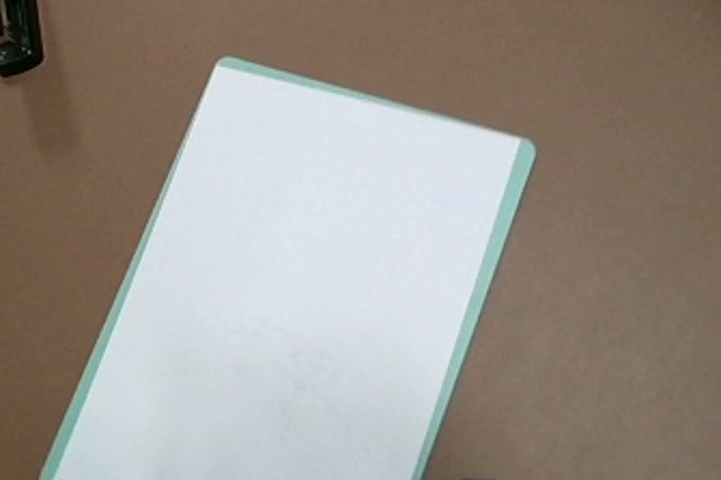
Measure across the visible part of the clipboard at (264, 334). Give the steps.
Real span ≈ 22.0 cm
Edge pixels: (121, 284), (448, 400)
Apparent span = √((448 - 121)² + (400 - 284)²) = 347 px
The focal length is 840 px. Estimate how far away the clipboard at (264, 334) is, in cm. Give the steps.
Depth = focal length × real span / apparent span = 840 × 22.0 / 347 = 53.3 cm
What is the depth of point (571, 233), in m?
0.480
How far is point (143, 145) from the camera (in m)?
0.576
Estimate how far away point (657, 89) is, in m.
0.489
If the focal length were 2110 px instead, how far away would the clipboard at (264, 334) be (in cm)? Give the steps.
Depth = focal length × real span / apparent span = 2110 × 22.0 / 347 = 133.8 cm
